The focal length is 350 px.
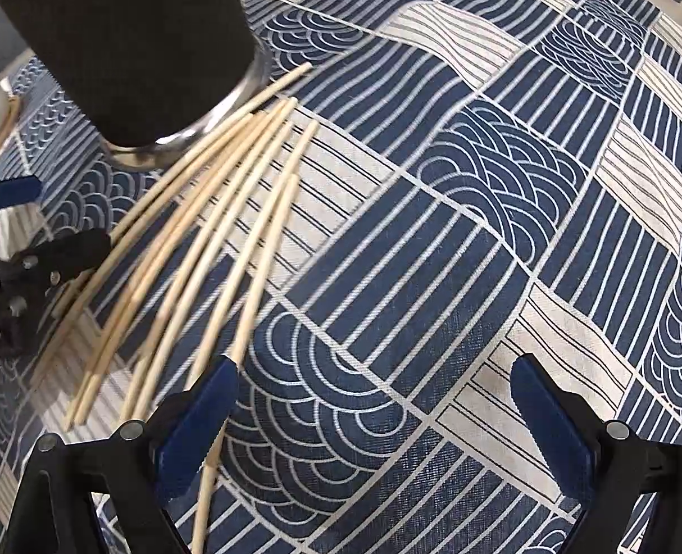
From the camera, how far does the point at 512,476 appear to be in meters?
0.111

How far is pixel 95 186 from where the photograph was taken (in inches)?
6.28

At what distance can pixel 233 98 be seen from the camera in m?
0.155

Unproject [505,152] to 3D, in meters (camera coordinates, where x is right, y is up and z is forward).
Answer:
(0.080, 0.061, 0.147)

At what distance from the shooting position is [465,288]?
5.19 inches

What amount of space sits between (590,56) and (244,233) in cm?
26.9

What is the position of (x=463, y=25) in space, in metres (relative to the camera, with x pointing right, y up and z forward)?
(0.078, 0.168, 0.175)

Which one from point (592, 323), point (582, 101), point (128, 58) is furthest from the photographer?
point (582, 101)

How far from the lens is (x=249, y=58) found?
15.2 centimetres

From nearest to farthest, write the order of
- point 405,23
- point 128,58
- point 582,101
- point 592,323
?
1. point 128,58
2. point 592,323
3. point 582,101
4. point 405,23

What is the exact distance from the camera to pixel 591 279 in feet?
0.419

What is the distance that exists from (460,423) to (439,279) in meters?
0.058

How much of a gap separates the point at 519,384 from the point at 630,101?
221 mm

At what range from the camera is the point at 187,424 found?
7.8cm

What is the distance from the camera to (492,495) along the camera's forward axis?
0.109 meters

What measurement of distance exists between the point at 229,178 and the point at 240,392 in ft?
0.312

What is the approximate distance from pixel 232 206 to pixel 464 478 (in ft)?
0.495

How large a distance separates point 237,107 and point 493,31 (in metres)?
0.174

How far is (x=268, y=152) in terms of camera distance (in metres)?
0.154

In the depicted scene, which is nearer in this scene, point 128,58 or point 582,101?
point 128,58

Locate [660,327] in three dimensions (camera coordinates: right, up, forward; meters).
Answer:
(0.162, -0.029, 0.118)

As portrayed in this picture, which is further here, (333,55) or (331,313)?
(333,55)

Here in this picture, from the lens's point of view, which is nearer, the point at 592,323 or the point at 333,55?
the point at 592,323
